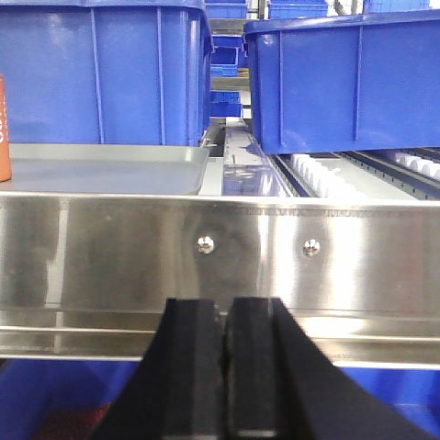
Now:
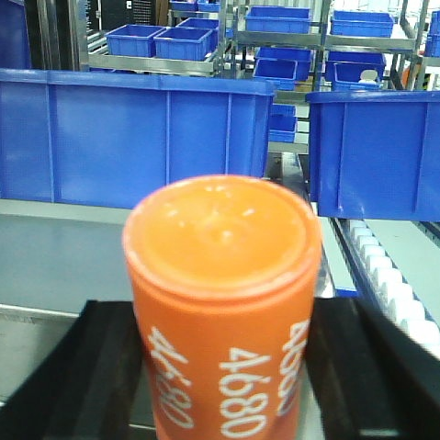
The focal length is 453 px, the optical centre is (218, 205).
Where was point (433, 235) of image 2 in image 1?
[374, 170]
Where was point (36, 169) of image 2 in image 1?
out of view
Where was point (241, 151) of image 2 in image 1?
[175, 72]
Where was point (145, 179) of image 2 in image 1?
[76, 110]
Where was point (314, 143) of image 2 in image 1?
[253, 79]
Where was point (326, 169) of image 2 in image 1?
[267, 103]
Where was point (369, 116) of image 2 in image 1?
[305, 44]
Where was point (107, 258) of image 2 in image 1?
[36, 178]
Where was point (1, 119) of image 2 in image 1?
out of view
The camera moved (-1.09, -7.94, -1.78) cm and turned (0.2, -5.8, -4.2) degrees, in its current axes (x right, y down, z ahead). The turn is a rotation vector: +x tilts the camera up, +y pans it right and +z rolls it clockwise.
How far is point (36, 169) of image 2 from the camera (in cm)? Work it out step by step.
In image 1: out of view, so can't triangulate
Estimated depth ≈ 52.5 cm
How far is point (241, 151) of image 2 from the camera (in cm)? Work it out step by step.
In image 1: (175, 72)
Lens distortion: small
With the camera's turn undone = (175, 72) rotated by (-0.2, 5.8, 4.2) degrees = (231, 73)
Disparity in y = 73 − 151 = -78 px
Pixels from centre = 73 − 205 = -132 px
Depth = (focal length × move down − pixels from centre × move ahead) ÷ disparity = (453 × (-7.94) − (-132) × (-1.78)) ÷ (-78) = (-3596.82 − 234.96) ÷ (-78) = -3831.78 ÷ (-78) = 49.1 cm
